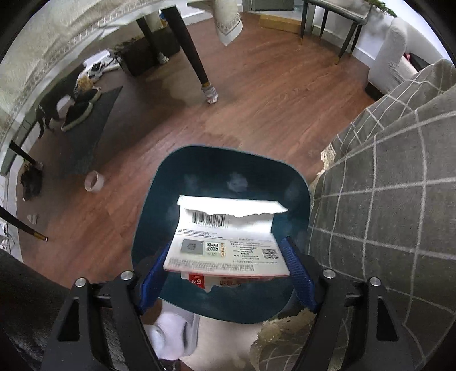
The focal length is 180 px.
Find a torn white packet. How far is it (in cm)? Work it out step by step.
Location: (228, 225)
Edges: (173, 236), (277, 243)
Span in the image = sqrt((277 - 173)**2 + (243 - 236)**2) = 104 px
Real span ~ 6.9 cm
Distance = focal length * real span / span in the image = 180 * 6.9 / 104 = 11.9 cm
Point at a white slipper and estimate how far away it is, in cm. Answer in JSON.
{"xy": [173, 336], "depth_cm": 29.6}
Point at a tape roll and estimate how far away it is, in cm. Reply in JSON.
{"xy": [94, 181], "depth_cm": 55.3}
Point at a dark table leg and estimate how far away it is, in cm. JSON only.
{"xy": [194, 54], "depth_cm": 42.9}
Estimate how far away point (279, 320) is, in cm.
24.5
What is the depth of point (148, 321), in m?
0.41
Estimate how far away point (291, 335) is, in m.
0.20
